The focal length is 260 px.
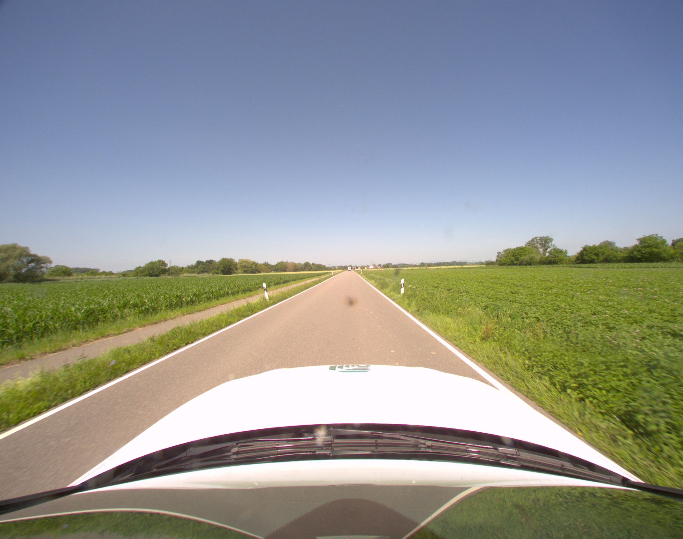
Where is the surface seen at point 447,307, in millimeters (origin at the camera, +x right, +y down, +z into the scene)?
(3051, 1172, 7704)

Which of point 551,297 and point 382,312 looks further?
point 551,297

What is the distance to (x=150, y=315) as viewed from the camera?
37.1 ft

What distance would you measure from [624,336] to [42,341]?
528 inches

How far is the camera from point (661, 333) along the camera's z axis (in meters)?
5.11

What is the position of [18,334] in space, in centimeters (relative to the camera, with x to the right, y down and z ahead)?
(-889, 178, 692)

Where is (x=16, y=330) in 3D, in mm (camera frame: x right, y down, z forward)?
(-9648, 1807, 7482)

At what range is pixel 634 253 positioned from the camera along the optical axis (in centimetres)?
7876

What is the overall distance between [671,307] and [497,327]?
20.9ft

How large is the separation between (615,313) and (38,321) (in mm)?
16140

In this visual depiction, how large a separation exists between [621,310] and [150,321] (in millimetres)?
15505

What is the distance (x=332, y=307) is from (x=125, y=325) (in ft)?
24.4

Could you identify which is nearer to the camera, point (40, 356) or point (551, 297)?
point (40, 356)

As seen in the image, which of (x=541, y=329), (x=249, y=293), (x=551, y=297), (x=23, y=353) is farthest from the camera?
(x=249, y=293)

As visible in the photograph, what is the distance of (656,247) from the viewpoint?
2937 inches

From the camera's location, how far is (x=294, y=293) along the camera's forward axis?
17.7 metres

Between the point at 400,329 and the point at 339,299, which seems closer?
the point at 400,329

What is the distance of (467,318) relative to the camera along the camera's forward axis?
621cm

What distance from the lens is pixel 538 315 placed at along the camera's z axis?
6426 millimetres

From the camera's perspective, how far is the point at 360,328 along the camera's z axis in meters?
6.50

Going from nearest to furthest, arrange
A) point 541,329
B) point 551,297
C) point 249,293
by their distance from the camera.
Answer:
point 541,329, point 551,297, point 249,293

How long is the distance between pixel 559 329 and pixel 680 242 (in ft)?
363

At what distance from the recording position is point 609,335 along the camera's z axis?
3.94 metres
